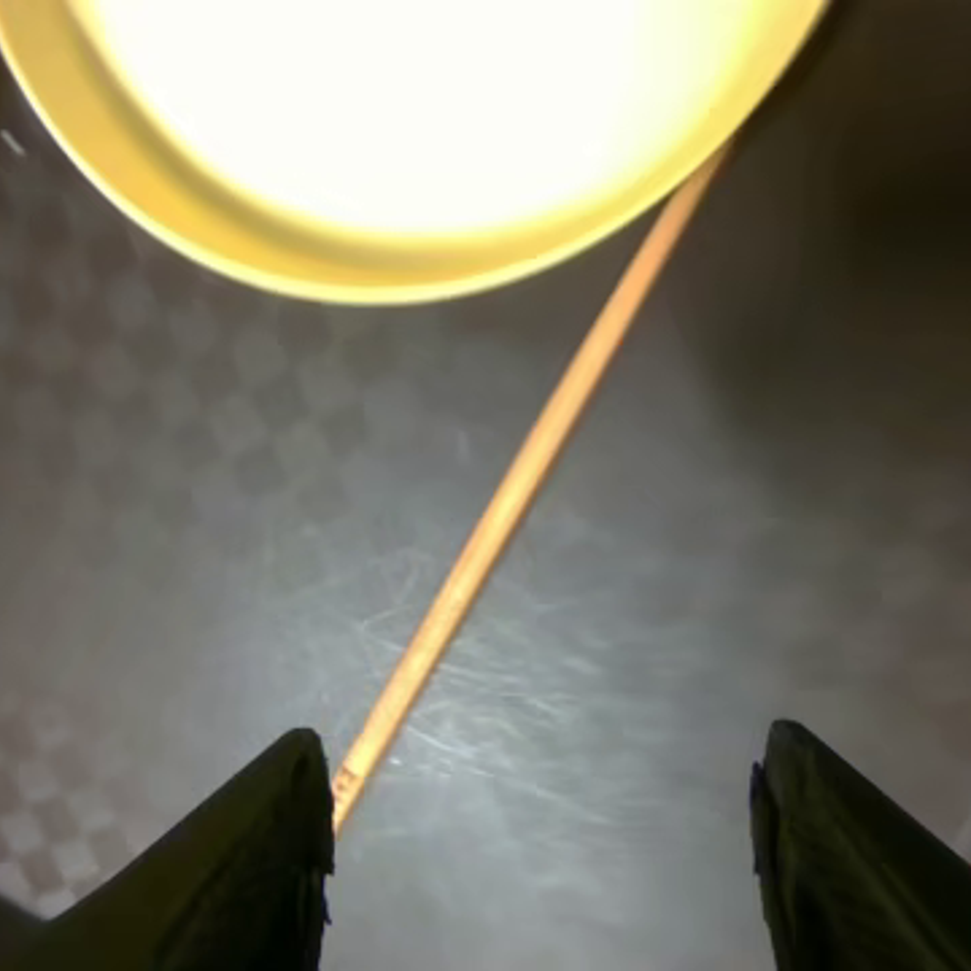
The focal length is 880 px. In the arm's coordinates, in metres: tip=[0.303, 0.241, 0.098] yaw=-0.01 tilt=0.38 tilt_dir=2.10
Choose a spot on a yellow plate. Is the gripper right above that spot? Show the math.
Yellow plate: pixel (378, 149)
Going straight down, the gripper lands at: (624, 590)
Offset right in the image ≈ -0.055 m
Offset up in the image ≈ 0.097 m
Image right, in the arm's axes = (cos(yaw), sin(yaw)) = (cos(-0.01), sin(-0.01)) = (1.000, -0.010)
Image up, in the arm's axes = (-sin(yaw), cos(yaw)) = (0.010, 1.000)
Move = offset right × image right + offset up × image up = -0.055 × (1.000, -0.010) + 0.097 × (0.010, 1.000) = (-0.054, 0.098) m
New position = tip + move = (0.303, 0.241) + (-0.054, 0.098) = (0.249, 0.339) m
Distance to move = √((-0.054)² + 0.098²) = 0.112 m
Lined up (within 0.02 m)? 0.112 ≥ 0.02, so no
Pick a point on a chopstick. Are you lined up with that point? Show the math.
Chopstick: pixel (527, 470)
Going straight down, the gripper lands at: (624, 590)
Offset right in the image ≈ -0.021 m
Offset up in the image ≈ 0.027 m
Image right, in the arm's axes = (cos(yaw), sin(yaw)) = (cos(-0.01), sin(-0.01)) = (1.000, -0.010)
Image up, in the arm's axes = (-sin(yaw), cos(yaw)) = (0.010, 1.000)
Move = offset right × image right + offset up × image up = -0.021 × (1.000, -0.010) + 0.027 × (0.010, 1.000) = (-0.021, 0.027) m
New position = tip + move = (0.303, 0.241) + (-0.021, 0.027) = (0.282, 0.268) m
Distance to move = √((-0.021)² + 0.027²) = 0.034 m
Lined up (within 0.02 m)? 0.034 ≥ 0.02, so no
